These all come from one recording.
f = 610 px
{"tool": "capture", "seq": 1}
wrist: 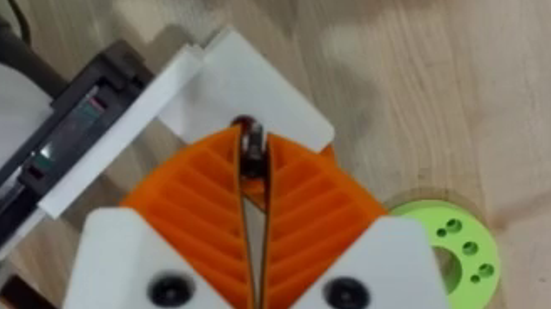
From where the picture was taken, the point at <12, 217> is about 21 cm away.
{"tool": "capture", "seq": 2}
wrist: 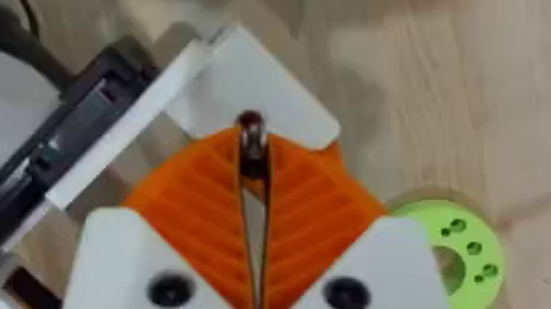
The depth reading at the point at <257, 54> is 21 cm.
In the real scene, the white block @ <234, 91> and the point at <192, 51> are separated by 2 cm, point to point.
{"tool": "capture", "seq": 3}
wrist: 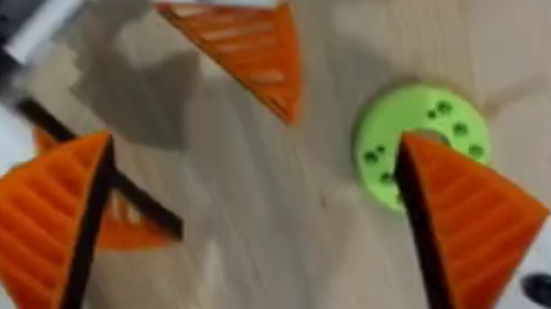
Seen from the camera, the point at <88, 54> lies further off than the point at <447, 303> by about 27 cm.
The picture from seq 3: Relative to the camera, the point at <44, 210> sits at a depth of 14 cm.
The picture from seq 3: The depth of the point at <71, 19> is 21 cm.
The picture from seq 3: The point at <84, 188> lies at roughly 15 cm from the camera.
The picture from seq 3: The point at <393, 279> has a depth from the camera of 46 cm.
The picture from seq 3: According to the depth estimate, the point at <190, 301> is 46 cm from the camera.
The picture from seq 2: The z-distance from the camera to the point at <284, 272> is 13 cm.
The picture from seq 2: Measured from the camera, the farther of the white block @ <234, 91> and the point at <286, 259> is the white block @ <234, 91>.
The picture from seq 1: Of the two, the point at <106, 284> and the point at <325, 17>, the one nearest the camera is the point at <106, 284>.
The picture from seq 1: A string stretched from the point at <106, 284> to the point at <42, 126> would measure 9 cm.
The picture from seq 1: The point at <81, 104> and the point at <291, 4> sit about 20 cm from each other.
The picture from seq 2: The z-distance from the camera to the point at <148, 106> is 19 cm.
